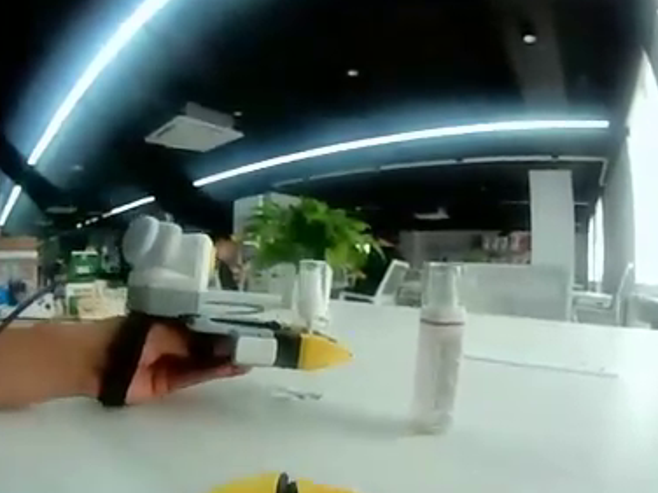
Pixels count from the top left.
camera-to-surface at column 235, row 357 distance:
26 cm
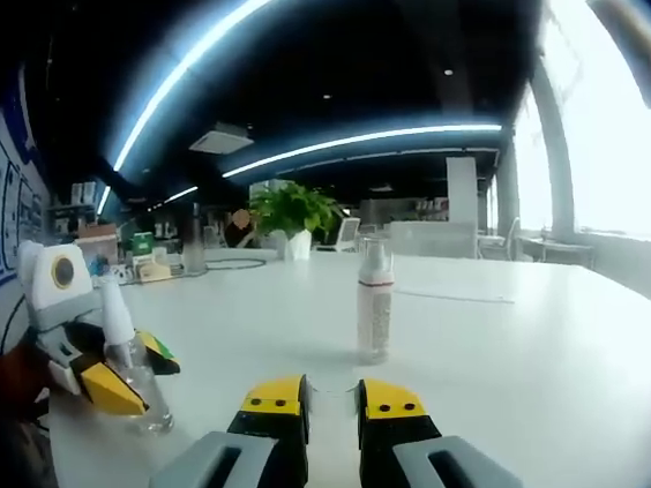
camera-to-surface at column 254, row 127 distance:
354 cm
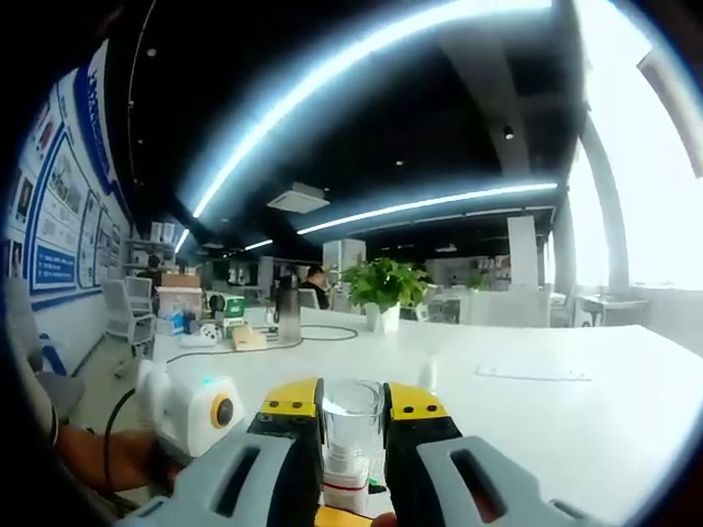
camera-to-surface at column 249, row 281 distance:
513 cm
